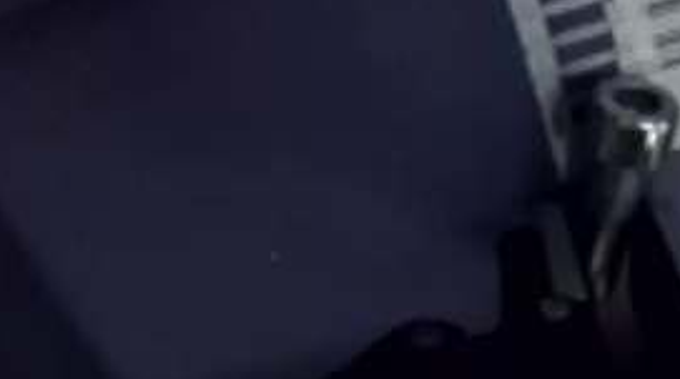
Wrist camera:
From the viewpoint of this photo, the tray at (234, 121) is 16.8 centimeters away.
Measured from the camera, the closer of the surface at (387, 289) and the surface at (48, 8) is the surface at (48, 8).
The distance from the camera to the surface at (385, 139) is 17.0 centimeters.
